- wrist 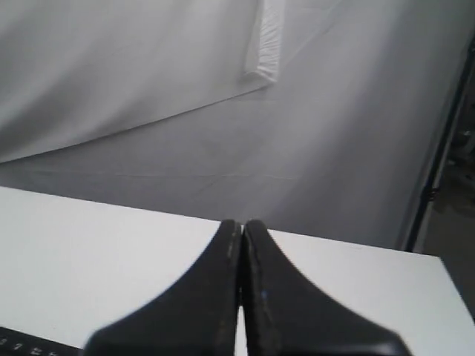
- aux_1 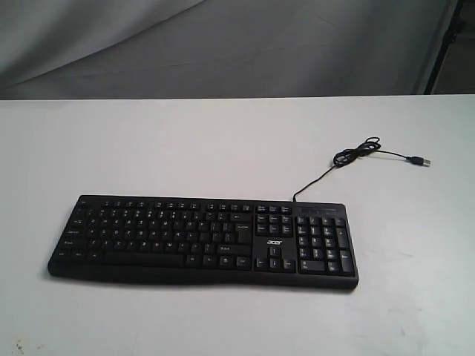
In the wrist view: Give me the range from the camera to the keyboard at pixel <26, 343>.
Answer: 0.415 metres
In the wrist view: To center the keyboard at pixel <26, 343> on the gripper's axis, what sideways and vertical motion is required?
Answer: left 0.236 metres, then down 0.262 metres
